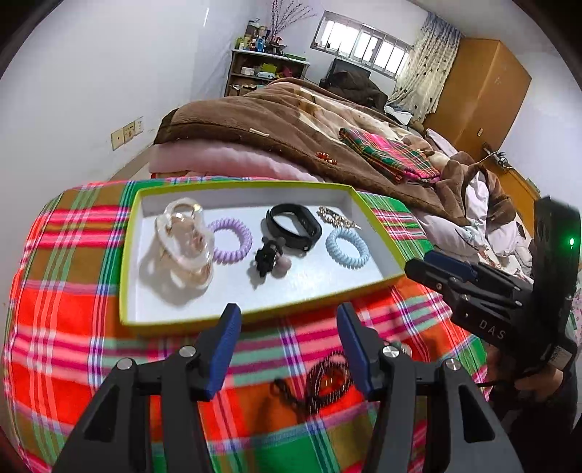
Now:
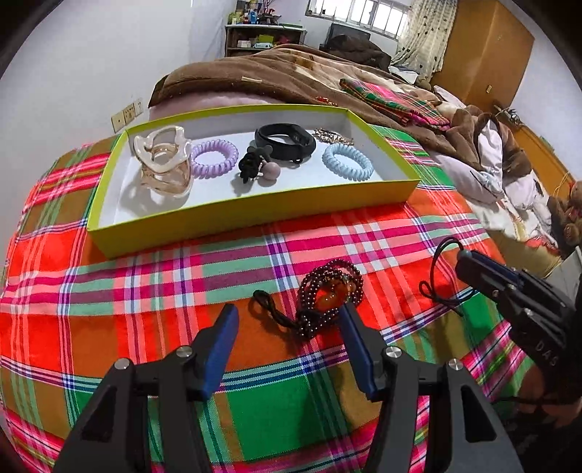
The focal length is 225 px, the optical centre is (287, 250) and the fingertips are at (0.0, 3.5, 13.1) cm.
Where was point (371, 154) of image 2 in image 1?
[368, 238]
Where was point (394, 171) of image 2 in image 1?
[388, 259]
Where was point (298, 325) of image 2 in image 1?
[307, 405]
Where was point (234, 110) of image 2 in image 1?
[246, 184]
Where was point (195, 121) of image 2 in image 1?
[209, 191]
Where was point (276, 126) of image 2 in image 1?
[285, 205]
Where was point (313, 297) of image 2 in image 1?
[318, 382]
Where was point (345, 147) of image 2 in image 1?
[346, 231]
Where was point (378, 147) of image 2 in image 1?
[375, 231]
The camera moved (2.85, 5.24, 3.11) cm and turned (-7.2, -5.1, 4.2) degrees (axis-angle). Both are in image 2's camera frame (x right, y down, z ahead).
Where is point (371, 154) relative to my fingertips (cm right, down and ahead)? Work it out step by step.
Match in image 1: (368, 238)
Lens distortion: too large to triangulate
Estimated depth ≈ 23.3 cm
Right of the camera ≈ 9.8 cm
Down from the camera ≈ -11.3 cm
From the fingertips = (right, down, depth) - fingertips = (9.8, -11.3, 23.3) - (0.0, 3.5, 13.1) = (9.8, -14.8, 10.2) cm
Is that point where the fingertips would close? no
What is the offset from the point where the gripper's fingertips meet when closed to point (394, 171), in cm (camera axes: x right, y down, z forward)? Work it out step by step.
Match in image 1: (388, 259)
Lens distortion: too large to triangulate
Estimated depth ≈ 20.9 cm
Right of the camera ≈ 11.4 cm
Down from the camera ≈ -8.4 cm
From the fingertips = (right, down, depth) - fingertips = (11.4, -8.4, 20.9) - (0.0, 3.5, 13.1) = (11.4, -11.9, 7.8) cm
Is that point where the fingertips would close? no
